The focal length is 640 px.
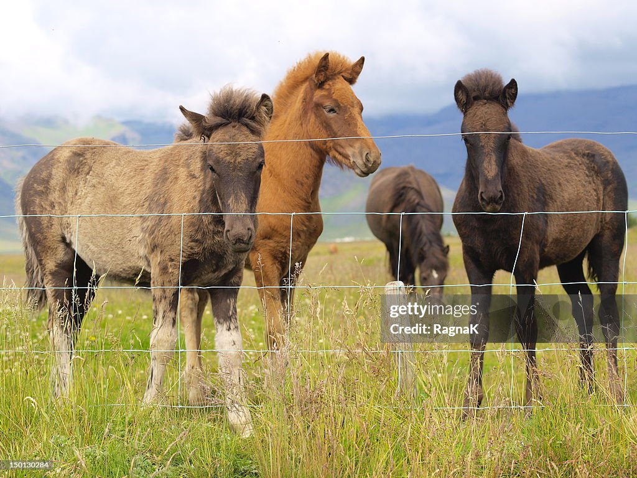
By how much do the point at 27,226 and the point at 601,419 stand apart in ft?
16.8

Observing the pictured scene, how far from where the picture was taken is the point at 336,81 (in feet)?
19.5

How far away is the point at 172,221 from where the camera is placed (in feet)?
16.3

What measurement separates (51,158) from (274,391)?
3.79 m

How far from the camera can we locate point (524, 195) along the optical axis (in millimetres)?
5492

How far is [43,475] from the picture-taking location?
3447mm

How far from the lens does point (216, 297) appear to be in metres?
5.09

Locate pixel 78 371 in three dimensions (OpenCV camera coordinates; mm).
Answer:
(-1565, 863, 4168)

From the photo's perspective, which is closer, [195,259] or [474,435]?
[474,435]

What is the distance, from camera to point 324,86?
19.5 ft

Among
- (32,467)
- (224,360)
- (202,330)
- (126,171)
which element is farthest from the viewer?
(202,330)

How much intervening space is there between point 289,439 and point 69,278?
3.39 meters

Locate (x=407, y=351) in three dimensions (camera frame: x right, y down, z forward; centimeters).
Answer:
(55, 70, 399)

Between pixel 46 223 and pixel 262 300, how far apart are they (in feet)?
6.87

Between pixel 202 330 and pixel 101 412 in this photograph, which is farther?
pixel 202 330

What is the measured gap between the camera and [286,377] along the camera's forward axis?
11.9 feet

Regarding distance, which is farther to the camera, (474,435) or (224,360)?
(224,360)

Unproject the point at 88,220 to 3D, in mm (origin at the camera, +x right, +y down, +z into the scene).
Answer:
(-2050, -169, 5680)

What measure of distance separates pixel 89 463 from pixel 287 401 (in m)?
1.12

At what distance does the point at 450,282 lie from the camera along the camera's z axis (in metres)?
13.0

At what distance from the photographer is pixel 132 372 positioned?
4.23m

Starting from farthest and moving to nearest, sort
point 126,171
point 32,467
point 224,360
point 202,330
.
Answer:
point 202,330, point 126,171, point 224,360, point 32,467

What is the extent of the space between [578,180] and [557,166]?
262 millimetres
